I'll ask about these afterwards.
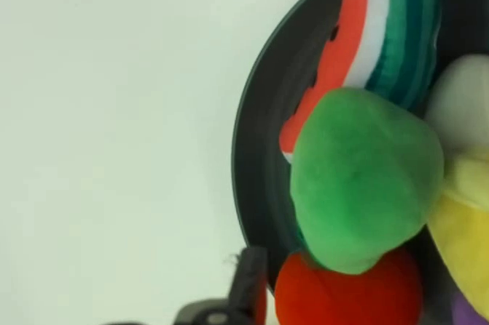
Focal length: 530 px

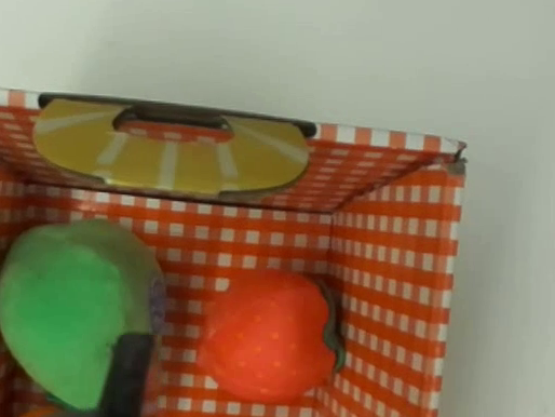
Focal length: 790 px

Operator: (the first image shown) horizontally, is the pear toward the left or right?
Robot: Right.
